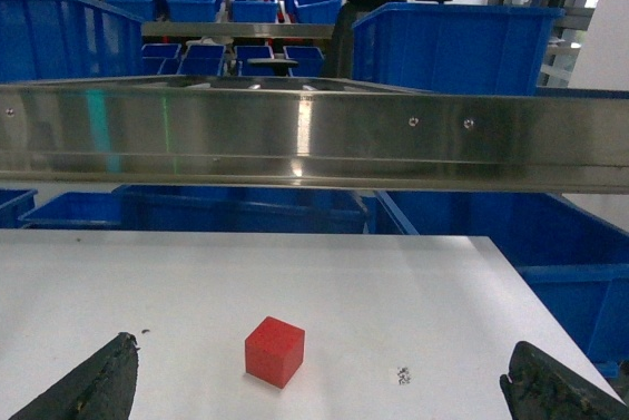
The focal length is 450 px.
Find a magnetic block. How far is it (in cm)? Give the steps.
Pixel: (275, 352)
Endpoints: (261, 379), (286, 322)
Size in the image = √((286 - 261)² + (379 - 322)²) = 62 px
Physical size ≈ 4.8 cm
Distance from the camera = focal length × physical size / size in the image = 450 × 4.8 / 62 = 34.8 cm
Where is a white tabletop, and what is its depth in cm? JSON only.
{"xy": [196, 298], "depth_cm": 44.2}
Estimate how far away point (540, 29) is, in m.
0.86
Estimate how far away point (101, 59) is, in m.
0.99
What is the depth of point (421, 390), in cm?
34.5
